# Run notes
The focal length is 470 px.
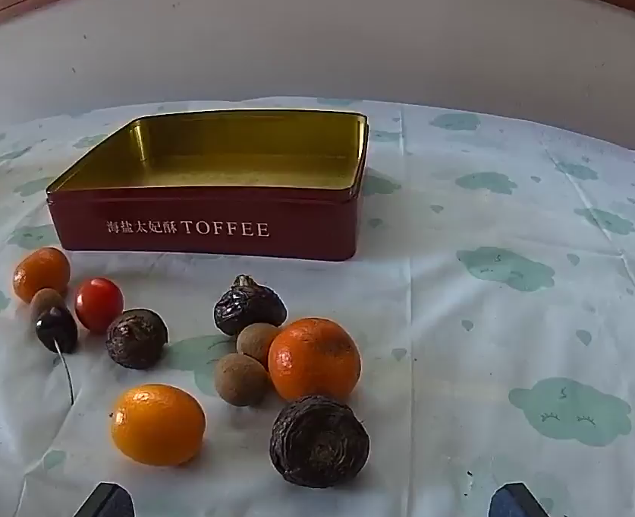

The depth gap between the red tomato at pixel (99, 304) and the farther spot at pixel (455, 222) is 4.3 inches.
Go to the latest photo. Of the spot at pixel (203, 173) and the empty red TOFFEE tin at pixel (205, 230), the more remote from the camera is the spot at pixel (203, 173).
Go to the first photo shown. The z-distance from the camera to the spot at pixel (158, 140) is 18.1 inches.
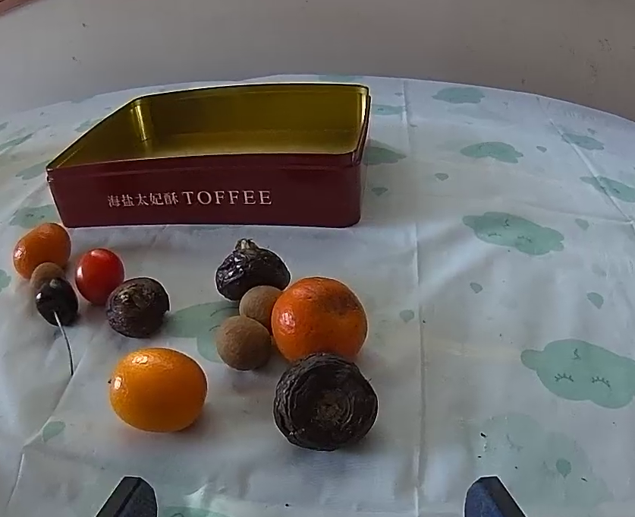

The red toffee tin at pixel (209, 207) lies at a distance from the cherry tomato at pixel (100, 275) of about 3.6 inches.
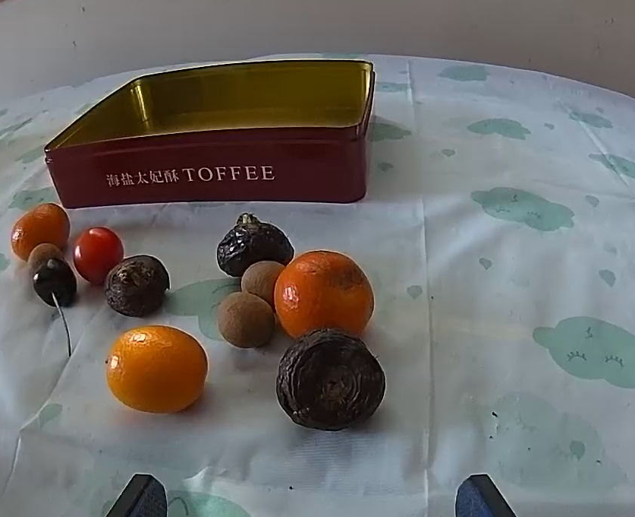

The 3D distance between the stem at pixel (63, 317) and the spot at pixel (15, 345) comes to 1.3 inches.
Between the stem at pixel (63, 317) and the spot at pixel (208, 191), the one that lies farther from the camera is the spot at pixel (208, 191).
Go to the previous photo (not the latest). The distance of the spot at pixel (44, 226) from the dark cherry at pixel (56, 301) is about 2.9 inches.
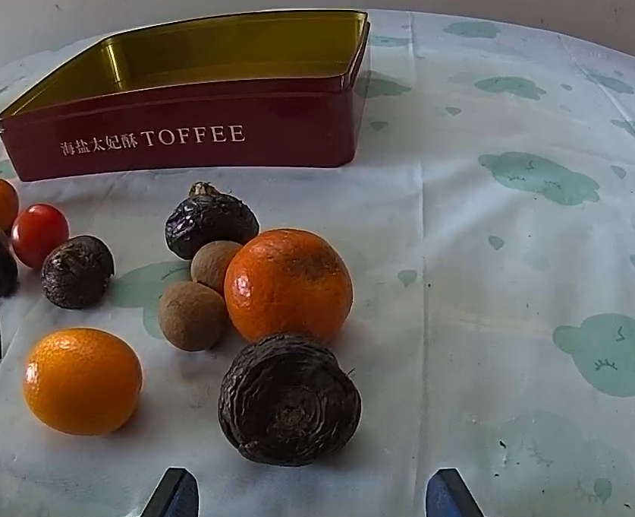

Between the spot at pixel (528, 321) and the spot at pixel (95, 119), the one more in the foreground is the spot at pixel (528, 321).
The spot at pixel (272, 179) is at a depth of 9.6 inches.
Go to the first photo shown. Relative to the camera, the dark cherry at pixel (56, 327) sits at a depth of 9.1 inches.
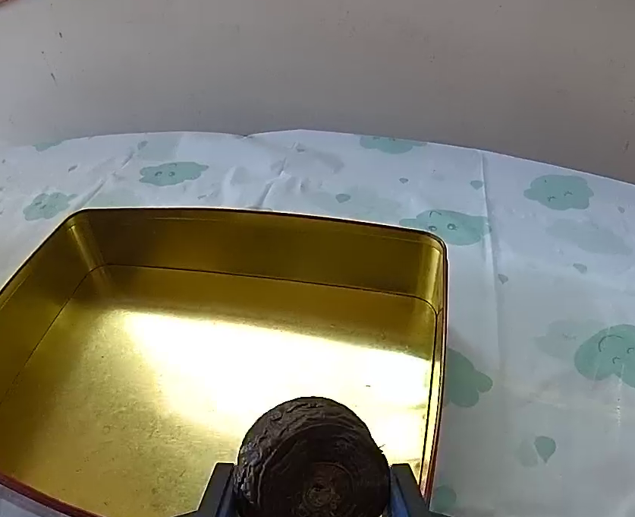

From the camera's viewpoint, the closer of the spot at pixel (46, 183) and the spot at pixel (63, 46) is the spot at pixel (46, 183).
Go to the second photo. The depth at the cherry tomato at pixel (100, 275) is 9.6 inches.
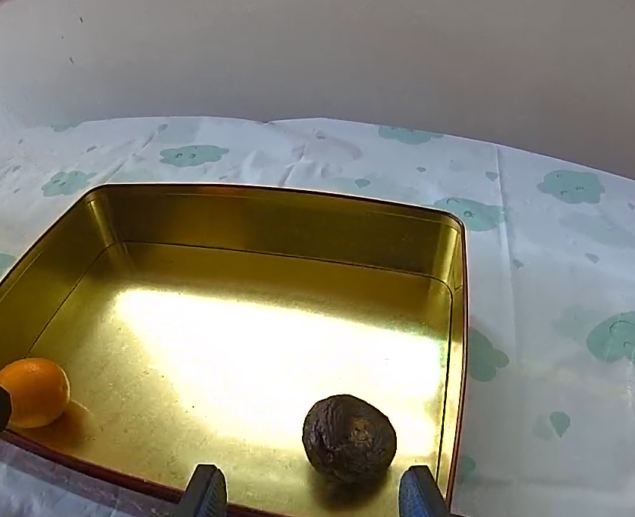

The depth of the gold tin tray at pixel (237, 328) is 9.8 inches.
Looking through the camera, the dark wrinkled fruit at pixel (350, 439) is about 6.6 inches away.
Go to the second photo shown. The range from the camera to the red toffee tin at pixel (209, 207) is 12.1 inches.
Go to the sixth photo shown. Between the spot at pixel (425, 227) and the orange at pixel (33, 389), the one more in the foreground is the orange at pixel (33, 389).
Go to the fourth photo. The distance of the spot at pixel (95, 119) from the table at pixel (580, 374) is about 10.6 inches.
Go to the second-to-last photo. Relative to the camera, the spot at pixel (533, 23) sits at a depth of 16.9 inches.
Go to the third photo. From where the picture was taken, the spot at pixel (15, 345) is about 8.4 inches away.
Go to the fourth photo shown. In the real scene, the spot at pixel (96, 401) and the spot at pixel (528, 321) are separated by 6.1 inches, point to point.
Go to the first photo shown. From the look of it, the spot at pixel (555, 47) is 24.7 inches from the camera.
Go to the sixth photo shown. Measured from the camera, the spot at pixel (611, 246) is 12.1 inches away.
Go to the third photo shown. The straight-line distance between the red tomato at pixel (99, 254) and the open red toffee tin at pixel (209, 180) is 3.6 inches.
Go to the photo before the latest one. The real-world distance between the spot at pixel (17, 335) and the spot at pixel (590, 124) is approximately 23.1 inches.
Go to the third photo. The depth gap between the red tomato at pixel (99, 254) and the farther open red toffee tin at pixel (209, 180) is 2.4 inches.
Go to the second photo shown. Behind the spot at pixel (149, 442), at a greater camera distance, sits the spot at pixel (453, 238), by 4.5 inches.
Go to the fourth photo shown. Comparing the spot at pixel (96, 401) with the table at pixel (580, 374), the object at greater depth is the table at pixel (580, 374).
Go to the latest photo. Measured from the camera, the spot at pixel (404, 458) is 7.4 inches away.
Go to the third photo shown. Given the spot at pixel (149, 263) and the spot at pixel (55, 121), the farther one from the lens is the spot at pixel (55, 121).
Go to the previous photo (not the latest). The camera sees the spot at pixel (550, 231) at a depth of 12.8 inches.
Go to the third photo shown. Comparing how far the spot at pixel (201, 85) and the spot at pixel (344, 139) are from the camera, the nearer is the spot at pixel (344, 139).
